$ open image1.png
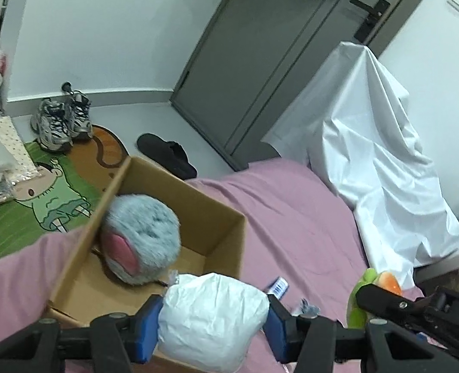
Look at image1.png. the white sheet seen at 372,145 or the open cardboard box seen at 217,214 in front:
the open cardboard box
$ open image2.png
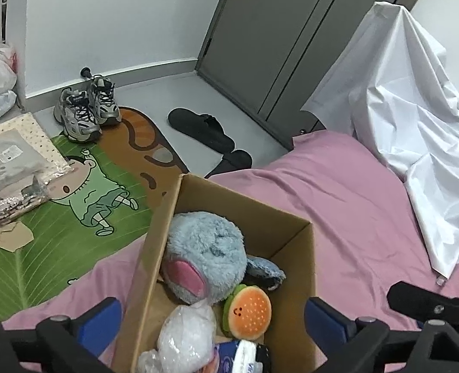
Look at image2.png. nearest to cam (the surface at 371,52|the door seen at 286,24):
the surface at 371,52
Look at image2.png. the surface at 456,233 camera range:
24.9 inches
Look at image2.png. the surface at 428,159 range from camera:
26.8 inches
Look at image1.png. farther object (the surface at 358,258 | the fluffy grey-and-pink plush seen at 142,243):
the surface at 358,258
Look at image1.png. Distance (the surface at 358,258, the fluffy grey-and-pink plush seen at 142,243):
18.3 inches
